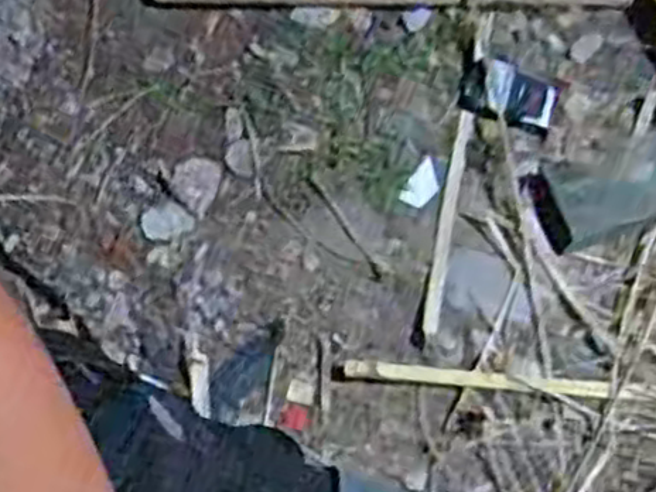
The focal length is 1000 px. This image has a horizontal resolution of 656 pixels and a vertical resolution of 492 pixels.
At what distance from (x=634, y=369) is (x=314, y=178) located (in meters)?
0.49

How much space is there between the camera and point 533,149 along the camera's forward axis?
1395 mm

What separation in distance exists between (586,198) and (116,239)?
631 millimetres

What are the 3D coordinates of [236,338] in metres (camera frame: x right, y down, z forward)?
(-0.119, 0.121, 1.294)

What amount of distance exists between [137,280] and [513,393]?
50.7 cm

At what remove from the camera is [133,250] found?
4.307 feet

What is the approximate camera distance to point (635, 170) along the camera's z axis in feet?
4.45

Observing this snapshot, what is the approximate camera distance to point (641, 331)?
1.29 meters

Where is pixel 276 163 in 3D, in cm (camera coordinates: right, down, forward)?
(-7.1, -11.2, 136.0)

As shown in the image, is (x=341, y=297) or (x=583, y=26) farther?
(x=583, y=26)

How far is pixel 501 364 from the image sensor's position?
127.1 cm

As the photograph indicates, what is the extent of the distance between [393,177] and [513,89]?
0.22m

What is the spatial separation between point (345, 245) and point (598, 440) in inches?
16.06

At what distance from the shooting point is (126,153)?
1.35 meters

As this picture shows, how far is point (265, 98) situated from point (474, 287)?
38.7 cm

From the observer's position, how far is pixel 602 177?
4.459 feet

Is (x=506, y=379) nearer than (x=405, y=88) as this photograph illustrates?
Yes

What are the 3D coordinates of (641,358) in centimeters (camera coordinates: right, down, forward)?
(40.2, 14.5, 128.3)

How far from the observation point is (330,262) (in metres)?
1.32

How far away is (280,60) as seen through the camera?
1.40 meters

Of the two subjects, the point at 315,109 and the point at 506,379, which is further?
the point at 315,109
